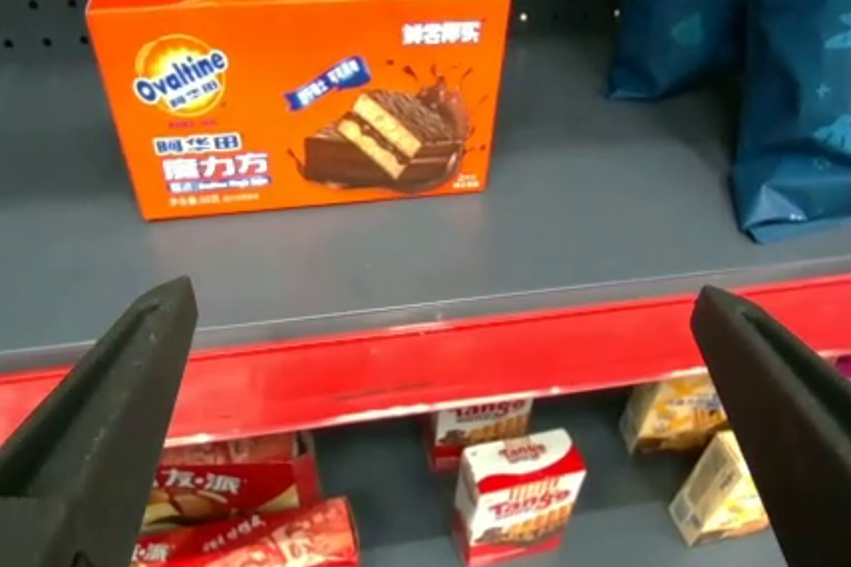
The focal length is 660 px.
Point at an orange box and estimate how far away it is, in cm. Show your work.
Pixel: (301, 84)
Endpoints: (109, 99), (500, 83)
Span in pixels = sqrt((500 - 109)^2 + (99 - 83)^2) = 391 px
True span ≈ 18.0 cm
Distance = focal length * true span / span in pixels = 660 * 18.0 / 391 = 30.4 cm
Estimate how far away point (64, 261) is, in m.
0.308
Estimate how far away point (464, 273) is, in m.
0.305
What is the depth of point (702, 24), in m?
0.404
